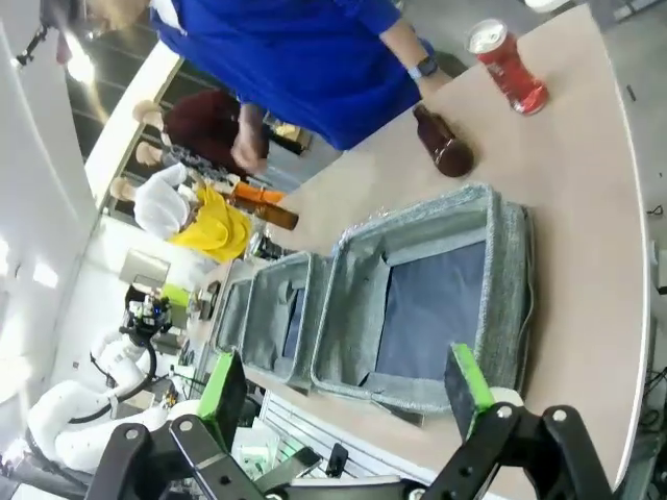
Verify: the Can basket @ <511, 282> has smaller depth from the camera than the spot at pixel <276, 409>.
yes
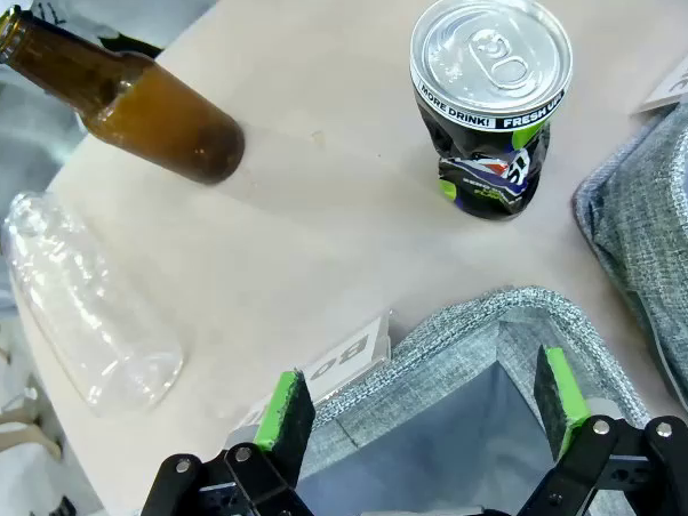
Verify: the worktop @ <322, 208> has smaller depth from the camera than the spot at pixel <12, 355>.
yes
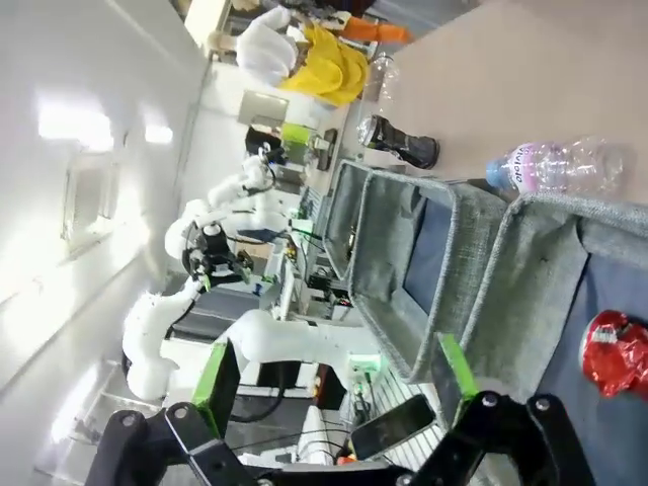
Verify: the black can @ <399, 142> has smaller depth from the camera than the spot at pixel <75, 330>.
yes
